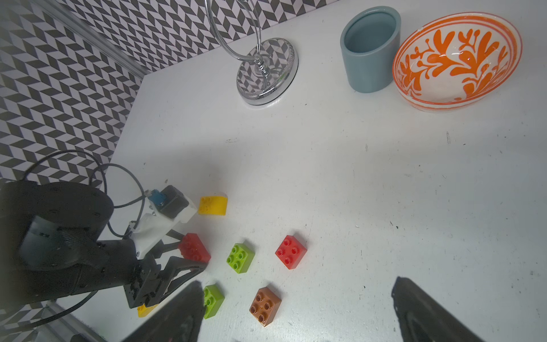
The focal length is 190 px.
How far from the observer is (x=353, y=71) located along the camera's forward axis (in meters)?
0.275

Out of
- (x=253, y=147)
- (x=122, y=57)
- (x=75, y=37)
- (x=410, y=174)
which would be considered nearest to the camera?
(x=410, y=174)

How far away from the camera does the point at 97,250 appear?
0.226 meters

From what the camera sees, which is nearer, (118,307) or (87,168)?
(118,307)

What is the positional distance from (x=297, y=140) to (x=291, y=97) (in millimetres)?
90

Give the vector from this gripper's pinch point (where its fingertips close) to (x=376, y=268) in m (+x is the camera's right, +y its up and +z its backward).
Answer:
(0.107, -0.051, -0.134)

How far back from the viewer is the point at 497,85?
0.663 feet

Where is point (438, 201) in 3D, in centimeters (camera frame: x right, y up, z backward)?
(17.9, -2.7, -21.9)

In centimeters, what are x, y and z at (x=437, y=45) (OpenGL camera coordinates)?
(19.6, 15.5, -24.2)

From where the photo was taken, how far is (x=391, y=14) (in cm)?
24.5

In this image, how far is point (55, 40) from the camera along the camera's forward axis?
0.559 meters

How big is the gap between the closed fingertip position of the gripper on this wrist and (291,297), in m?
0.194

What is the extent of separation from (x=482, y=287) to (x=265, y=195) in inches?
10.60

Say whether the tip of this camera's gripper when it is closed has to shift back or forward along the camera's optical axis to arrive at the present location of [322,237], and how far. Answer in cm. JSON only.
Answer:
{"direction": "forward", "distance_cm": 17.1}

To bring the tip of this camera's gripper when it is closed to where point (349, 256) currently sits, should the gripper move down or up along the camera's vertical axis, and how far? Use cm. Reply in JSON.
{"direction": "down", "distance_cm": 4.4}

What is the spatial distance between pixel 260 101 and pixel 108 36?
63.2cm

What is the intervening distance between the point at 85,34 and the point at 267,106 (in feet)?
2.298

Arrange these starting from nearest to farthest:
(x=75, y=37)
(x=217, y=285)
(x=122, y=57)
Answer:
(x=217, y=285)
(x=75, y=37)
(x=122, y=57)

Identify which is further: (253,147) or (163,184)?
(163,184)

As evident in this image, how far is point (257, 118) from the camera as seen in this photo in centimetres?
38.0

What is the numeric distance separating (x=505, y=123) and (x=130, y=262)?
1.607ft

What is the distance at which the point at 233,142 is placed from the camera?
0.389 metres

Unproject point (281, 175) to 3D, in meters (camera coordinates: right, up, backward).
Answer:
(-0.001, 0.001, -0.320)

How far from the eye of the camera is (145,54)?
64.8 centimetres

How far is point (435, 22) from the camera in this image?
0.231 metres

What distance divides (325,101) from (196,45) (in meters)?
0.484

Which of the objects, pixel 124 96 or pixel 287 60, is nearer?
pixel 287 60
